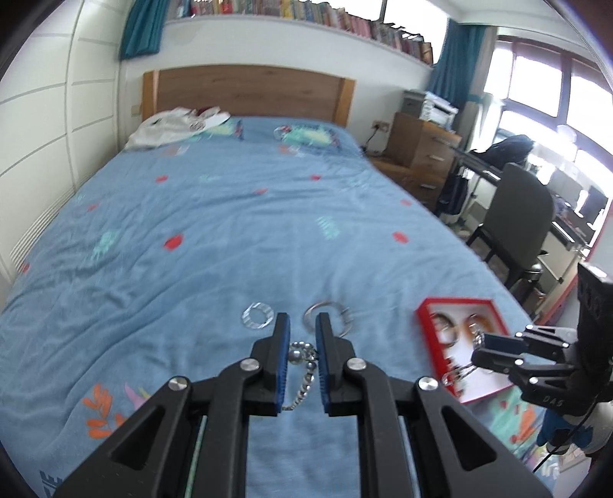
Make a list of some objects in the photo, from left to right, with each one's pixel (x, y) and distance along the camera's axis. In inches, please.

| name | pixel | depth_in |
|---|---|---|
| white cloth | [178, 124] | 39.8 |
| wooden headboard | [238, 89] | 50.1 |
| wooden drawer cabinet | [418, 156] | 61.3 |
| white printer | [423, 105] | 54.0 |
| black bag | [453, 194] | 60.1 |
| red and white box | [481, 383] | 11.1 |

